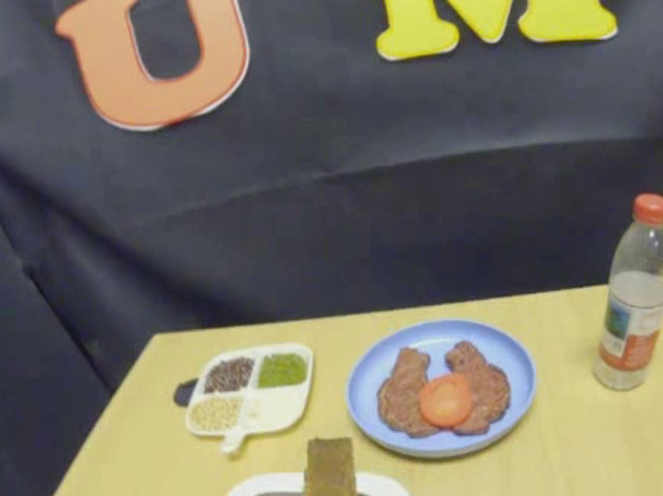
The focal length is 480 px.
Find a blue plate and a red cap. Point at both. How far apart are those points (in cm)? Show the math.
Blue plate: at (431, 337), depth: about 59.0 cm
Red cap: at (648, 208), depth: about 34.0 cm
Difference across the image: about 20.8 cm
Depth difference = 59.0 - 34.0 = 25.0 cm
Distance = sqrt(difference across the image^2 + depth difference^2) = sqrt(20.8^2 + 25.0^2) = 32.5 cm
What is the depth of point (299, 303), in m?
0.817
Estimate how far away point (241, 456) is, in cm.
50.7
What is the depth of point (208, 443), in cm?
53.4
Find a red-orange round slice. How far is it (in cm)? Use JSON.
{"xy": [445, 393], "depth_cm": 49.3}
